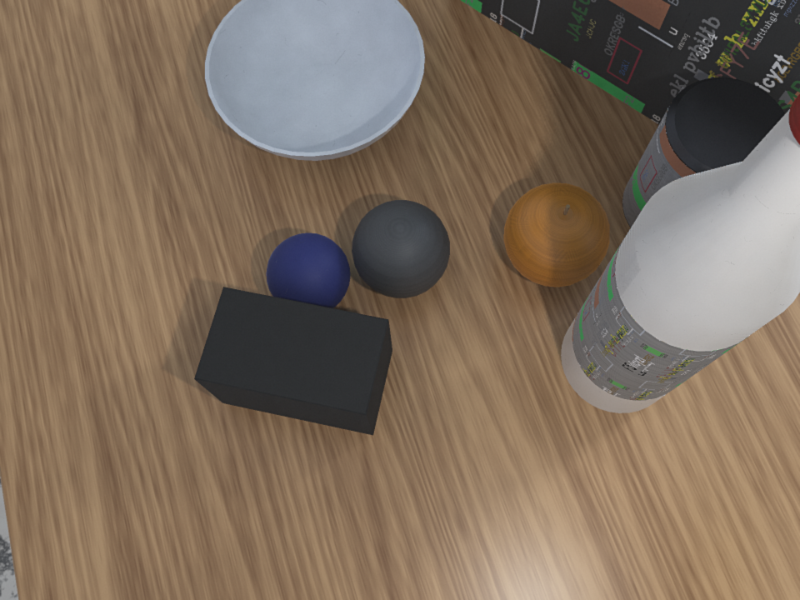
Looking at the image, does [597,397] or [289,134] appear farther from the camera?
[289,134]

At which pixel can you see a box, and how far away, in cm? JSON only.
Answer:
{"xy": [297, 360], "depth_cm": 43.9}

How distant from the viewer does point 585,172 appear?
0.556 m

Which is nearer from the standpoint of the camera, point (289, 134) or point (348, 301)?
point (348, 301)

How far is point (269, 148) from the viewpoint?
1.683ft

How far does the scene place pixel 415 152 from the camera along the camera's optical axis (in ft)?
1.856

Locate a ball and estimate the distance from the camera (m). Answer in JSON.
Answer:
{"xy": [401, 248], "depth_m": 0.469}

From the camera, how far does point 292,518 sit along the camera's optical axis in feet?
1.561

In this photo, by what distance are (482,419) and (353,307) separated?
11.9cm

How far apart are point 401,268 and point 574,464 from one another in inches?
6.73

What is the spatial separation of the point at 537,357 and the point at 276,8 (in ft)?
1.097

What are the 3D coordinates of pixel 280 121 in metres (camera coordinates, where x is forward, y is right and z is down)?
(0.573, -0.093, -0.139)

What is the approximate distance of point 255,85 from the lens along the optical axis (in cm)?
57.7

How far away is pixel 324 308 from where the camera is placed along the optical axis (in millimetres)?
450

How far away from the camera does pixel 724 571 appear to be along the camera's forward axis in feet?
1.504

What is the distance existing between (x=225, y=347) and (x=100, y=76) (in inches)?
11.59

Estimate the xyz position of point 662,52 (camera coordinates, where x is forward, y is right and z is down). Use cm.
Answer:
(50.9, 18.1, -17.0)

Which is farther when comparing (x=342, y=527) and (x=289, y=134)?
(x=289, y=134)

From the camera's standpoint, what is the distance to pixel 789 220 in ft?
0.887
